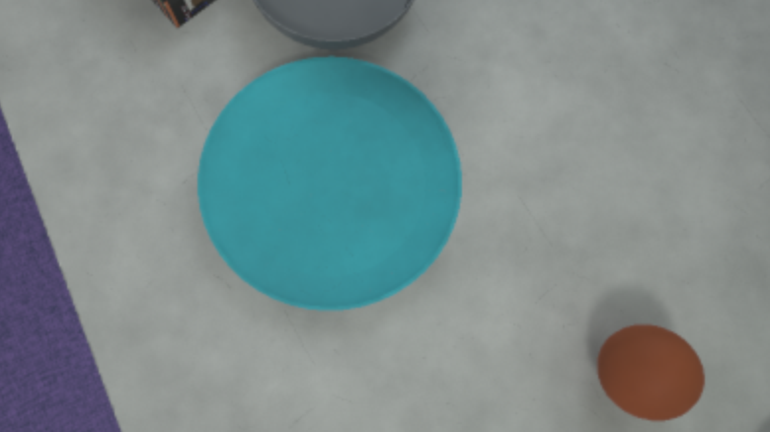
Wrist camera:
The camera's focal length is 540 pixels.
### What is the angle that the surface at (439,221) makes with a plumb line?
64 degrees

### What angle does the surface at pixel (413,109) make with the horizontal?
25 degrees

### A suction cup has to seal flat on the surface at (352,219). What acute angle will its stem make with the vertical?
0 degrees

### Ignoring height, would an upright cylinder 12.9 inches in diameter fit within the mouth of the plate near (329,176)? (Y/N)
N

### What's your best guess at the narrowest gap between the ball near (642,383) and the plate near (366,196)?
4.7 inches

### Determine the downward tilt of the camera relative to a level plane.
76 degrees

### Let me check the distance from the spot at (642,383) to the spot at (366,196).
8.2 inches

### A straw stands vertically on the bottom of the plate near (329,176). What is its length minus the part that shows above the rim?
0.4 inches

